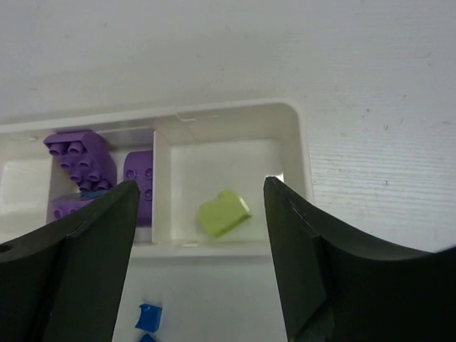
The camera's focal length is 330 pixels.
Is the gripper lined up with the white three-compartment tray at <215, 148> to within 0.05 m? (Y/N)

N

how much further does the gripper need to advance to be level with the purple block at <81, 153>
Use meters. Reply in plain English.

Roughly 0.07 m.

How far forward of the tool tip is the white three-compartment tray at <215, 148>, along the tool axis, in meters? Reply in plain English.

About 0.09 m, forward only.

Sideways adjustment for the purple block at <81, 153>, in meters? Reply in plain English.

Roughly 0.09 m to the left.

